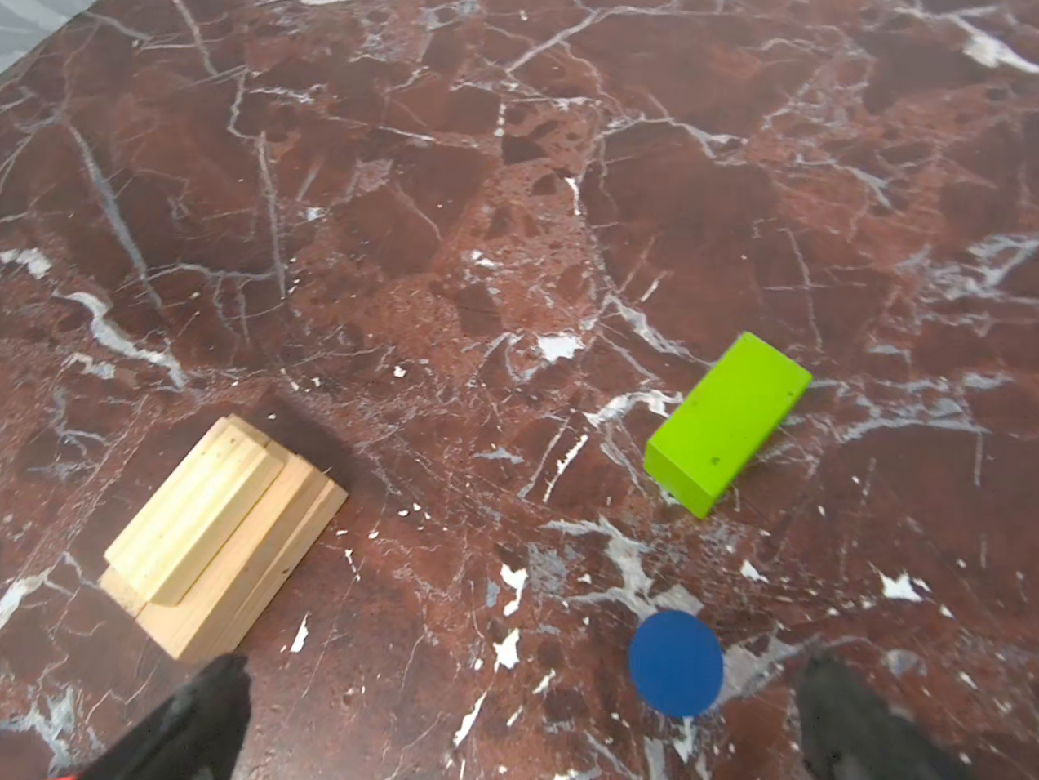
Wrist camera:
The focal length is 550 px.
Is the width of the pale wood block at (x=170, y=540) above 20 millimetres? Yes.
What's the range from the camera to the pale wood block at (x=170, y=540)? Looks like 0.198 metres.
